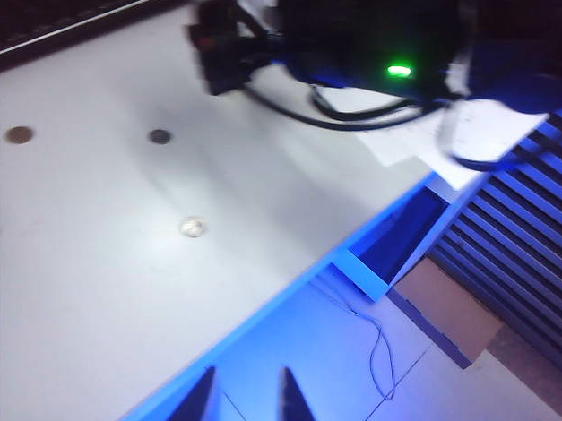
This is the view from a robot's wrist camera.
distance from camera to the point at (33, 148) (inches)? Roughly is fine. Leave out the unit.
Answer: 13
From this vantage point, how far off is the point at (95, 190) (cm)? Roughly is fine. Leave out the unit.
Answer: 32
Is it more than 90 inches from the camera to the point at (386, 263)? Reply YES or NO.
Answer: NO
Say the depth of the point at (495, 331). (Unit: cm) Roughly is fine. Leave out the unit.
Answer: 111
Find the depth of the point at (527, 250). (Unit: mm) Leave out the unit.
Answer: 996
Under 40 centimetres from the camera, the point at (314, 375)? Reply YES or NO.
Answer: NO
